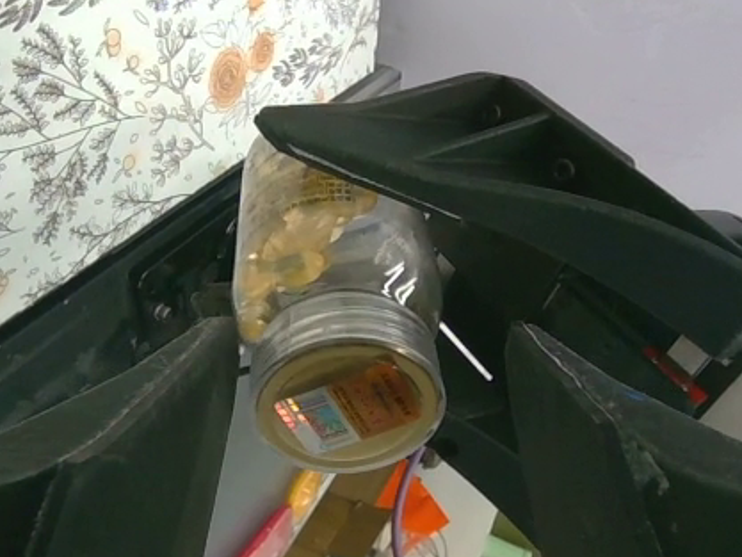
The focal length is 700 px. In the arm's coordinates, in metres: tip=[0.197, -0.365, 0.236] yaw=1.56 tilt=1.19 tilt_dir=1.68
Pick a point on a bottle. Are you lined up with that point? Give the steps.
Bottle: pixel (338, 289)
Going straight down, the gripper lands at: (371, 336)
Offset right in the picture ≈ 0.001 m
Offset up in the picture ≈ 0.012 m
Picture right, in the arm's axes = (cos(yaw), sin(yaw)) = (cos(1.56), sin(1.56)) = (0.011, 1.000)
Picture up, in the arm's axes = (-sin(yaw), cos(yaw)) = (-1.000, 0.011)
Move = offset right * picture right + offset up * picture up = 0.001 * (0.011, 1.000) + 0.012 * (-1.000, 0.011) = (-0.012, 0.001) m
Goal = tip + move = (0.197, -0.365) + (-0.012, 0.001) = (0.185, -0.364) m
Distance to move = sqrt((-0.012)^2 + 0.001^2) = 0.012 m
Lined up (within 0.02 m)? 0.012 < 0.02, so yes
